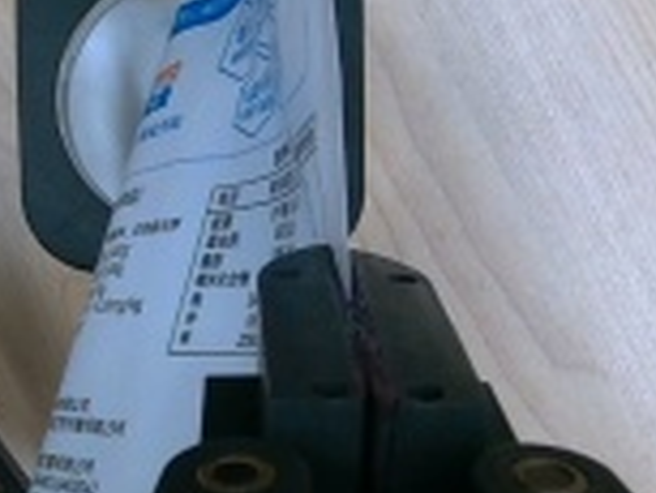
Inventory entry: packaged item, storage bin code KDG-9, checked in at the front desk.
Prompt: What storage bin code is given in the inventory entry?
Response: The storage bin code is KDG-9.

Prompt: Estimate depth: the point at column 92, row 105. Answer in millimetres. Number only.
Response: 197

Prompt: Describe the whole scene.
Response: Dark gripper jaws are closed around the edge of a white package printed with blue graphics, small dark text and a boxed table. Behind the package is a dark piece with rounded corners and a pale round area. Everything is above a light wood-grain surface.

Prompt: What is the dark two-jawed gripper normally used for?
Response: It is used to grasp and hold objects.

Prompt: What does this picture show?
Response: It shows a dark gripper pinching a white printed package over a light wood-grain surface.

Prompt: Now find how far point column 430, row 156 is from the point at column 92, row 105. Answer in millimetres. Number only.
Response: 121

